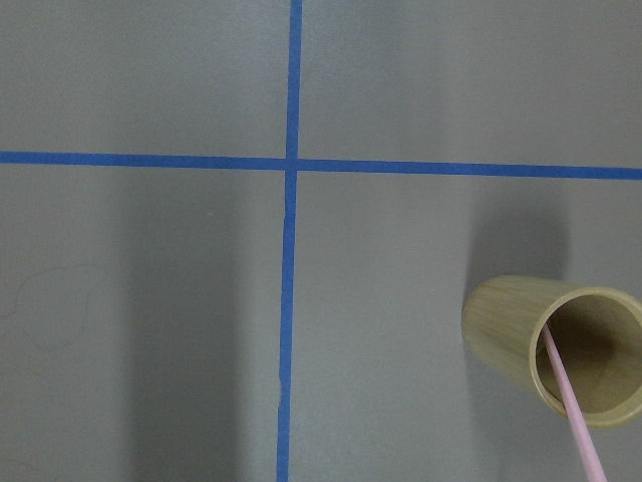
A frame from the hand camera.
**Question:** Quick one: depth of point (300, 224)? Give it in centimetres.
**Answer:** About 39.4 cm from the camera.

**Question:** How far is point (367, 220) from where the picture was taken? Give it in centimetres.
**Answer:** 39.5 cm from the camera.

**Question:** Depth estimate for point (269, 225), please. Give it in centimetres.
**Answer:** Point (269, 225) sits about 39.4 cm away.

**Question:** point (89, 279) further than 24 cm from cam
**Answer:** yes

**Question:** Is point (65, 261) less than 20 cm out from the lens?
**Answer:** no

**Question:** I'm wondering how far point (300, 224) is from point (367, 220). Give it in centimetres.
**Answer:** My estimate is 5.7 cm.

**Question:** Tell me how far into the scene point (304, 288) sits, measured from the camera. Give it in centimetres.
**Answer:** It's roughly 39.4 cm from the lens.

